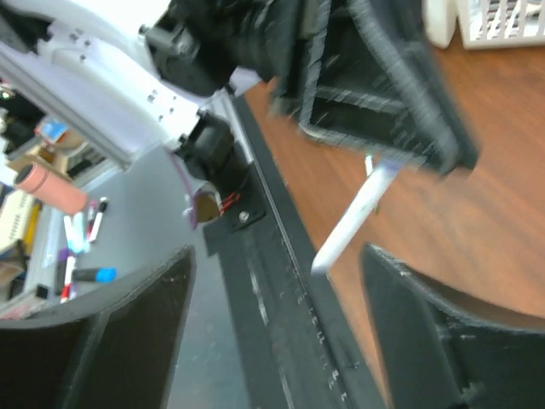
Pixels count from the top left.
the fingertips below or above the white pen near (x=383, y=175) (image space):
below
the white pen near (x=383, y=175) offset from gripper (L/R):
5.6 centimetres to the right
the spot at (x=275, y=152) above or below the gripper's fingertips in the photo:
above
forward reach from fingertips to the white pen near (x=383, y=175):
4.5 centimetres
